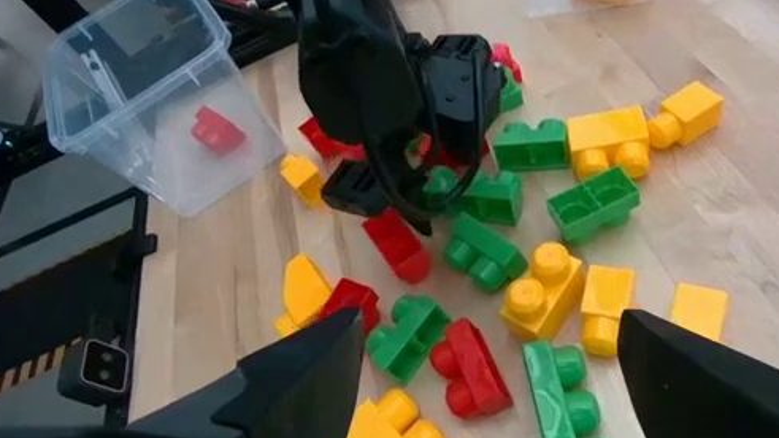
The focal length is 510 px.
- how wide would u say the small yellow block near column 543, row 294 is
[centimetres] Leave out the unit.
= 6
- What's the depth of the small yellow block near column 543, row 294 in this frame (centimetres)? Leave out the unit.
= 34
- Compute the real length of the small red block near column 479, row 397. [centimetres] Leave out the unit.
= 6
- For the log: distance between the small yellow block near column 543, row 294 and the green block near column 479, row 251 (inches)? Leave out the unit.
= 3
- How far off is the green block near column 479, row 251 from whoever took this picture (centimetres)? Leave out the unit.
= 40
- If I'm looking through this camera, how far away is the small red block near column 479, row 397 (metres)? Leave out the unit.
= 0.34
